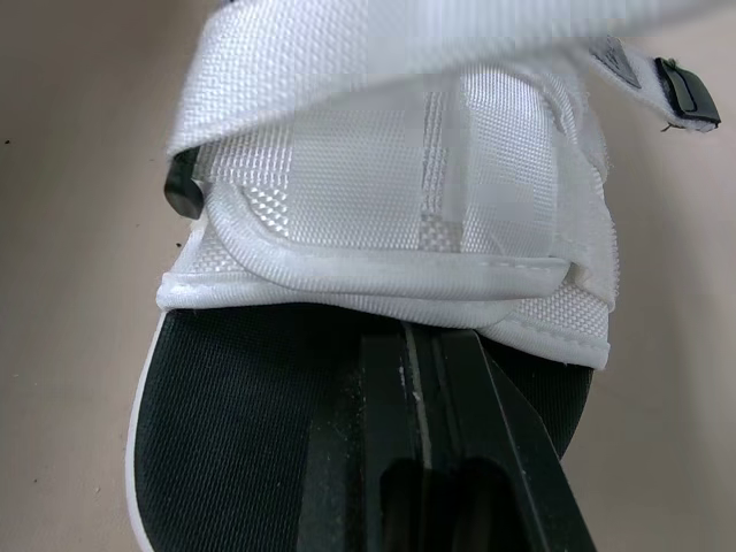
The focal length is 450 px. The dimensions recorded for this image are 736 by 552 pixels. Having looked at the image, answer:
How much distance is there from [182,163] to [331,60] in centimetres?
3.2

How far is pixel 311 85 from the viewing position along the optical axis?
2.62 inches

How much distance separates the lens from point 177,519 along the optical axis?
0.077m

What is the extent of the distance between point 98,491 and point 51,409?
2.1 cm

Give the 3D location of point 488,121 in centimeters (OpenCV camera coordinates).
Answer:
(2.3, -3.0, 8.4)

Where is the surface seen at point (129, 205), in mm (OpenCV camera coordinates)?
(-66, -21, 123)

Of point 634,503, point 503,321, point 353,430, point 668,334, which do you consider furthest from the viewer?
point 668,334

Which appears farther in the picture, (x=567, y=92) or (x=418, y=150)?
(x=567, y=92)

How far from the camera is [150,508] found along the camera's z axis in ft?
0.257

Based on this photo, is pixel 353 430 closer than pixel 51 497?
Yes

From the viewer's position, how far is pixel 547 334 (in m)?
0.093

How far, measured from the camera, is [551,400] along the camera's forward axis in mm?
101

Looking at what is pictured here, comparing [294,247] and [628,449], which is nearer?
[294,247]

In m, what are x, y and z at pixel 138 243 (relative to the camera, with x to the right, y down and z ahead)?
(-0.061, -0.010, 0.119)

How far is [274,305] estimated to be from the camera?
8.8 centimetres

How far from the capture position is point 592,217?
0.103 meters

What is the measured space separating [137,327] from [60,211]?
0.041 meters

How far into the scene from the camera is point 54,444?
0.310 ft

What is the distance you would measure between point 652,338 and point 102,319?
15.4 centimetres

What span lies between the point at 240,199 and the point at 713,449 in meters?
0.140

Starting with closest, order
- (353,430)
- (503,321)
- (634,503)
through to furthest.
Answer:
(353,430)
(503,321)
(634,503)

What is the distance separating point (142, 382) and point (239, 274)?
30 mm

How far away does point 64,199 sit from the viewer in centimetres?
12.1
